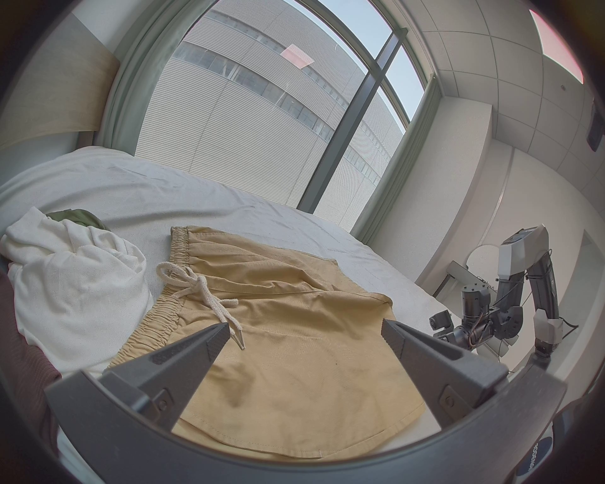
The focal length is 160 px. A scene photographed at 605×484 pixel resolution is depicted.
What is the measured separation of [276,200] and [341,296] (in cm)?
118.3

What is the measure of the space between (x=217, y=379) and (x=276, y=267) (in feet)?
0.595

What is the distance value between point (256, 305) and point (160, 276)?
0.421 feet

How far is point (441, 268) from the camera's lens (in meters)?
1.886

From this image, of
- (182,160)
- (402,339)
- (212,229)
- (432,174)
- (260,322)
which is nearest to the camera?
(402,339)

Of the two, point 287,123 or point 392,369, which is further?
point 287,123

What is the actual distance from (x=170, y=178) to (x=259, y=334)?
711 mm

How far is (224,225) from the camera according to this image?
414mm

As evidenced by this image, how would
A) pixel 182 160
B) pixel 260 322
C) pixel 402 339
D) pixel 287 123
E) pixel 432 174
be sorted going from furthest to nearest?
pixel 432 174
pixel 287 123
pixel 182 160
pixel 260 322
pixel 402 339

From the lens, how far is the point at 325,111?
1140mm

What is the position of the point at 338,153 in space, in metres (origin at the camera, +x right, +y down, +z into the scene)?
(0.314, -0.773, 1.284)

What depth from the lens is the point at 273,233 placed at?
53.4 cm

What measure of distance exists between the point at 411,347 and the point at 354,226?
1839mm

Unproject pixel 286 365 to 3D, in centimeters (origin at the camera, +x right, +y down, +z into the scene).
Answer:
(-1.9, 14.5, 16.8)

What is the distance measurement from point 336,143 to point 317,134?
188mm

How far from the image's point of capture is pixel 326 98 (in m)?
1.082

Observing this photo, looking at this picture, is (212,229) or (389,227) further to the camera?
(389,227)

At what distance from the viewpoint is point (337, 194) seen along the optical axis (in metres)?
1.621

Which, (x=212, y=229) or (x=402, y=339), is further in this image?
(x=212, y=229)

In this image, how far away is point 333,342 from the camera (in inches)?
9.32

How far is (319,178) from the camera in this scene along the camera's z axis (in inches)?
54.48

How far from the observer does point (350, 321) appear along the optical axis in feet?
0.953

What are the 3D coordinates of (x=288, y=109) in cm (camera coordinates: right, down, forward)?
(-10.2, -99.7, 100.0)
